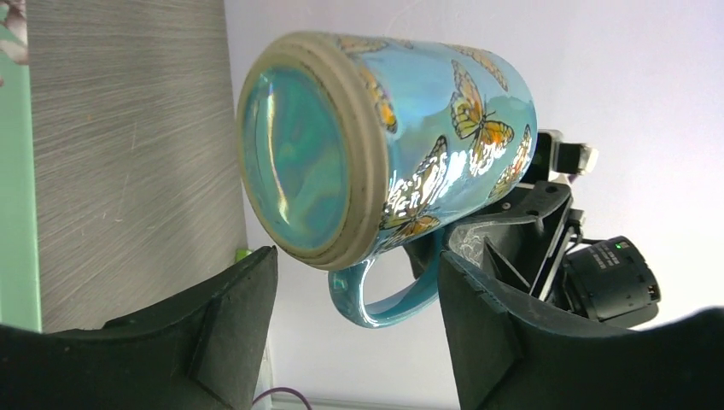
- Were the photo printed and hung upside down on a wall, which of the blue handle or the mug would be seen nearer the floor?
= the mug
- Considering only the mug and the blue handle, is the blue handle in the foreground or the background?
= the background
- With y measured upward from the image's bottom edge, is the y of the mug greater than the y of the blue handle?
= yes
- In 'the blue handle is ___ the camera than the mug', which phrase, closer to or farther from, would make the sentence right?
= farther from
